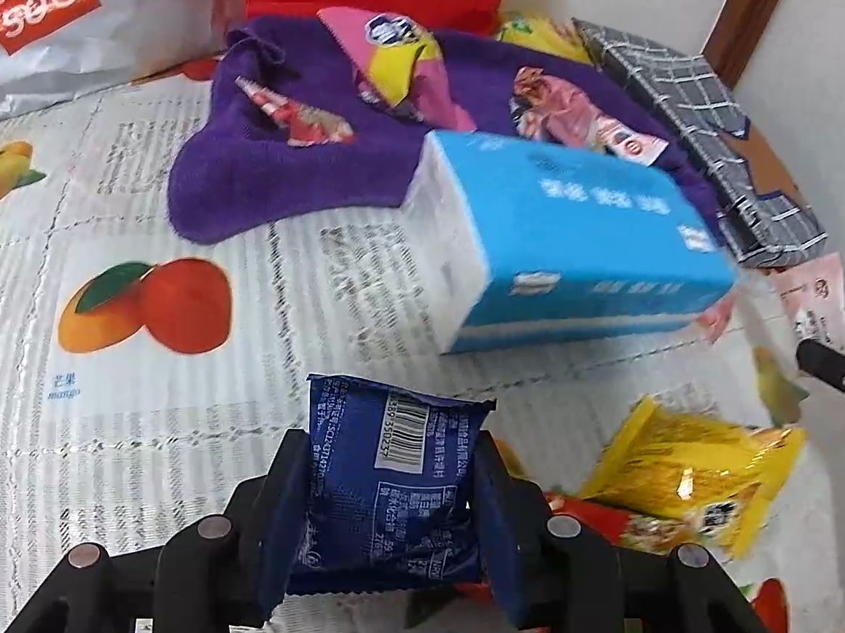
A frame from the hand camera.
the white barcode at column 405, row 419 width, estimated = 1 cm
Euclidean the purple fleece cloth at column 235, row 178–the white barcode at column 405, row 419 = 14 cm
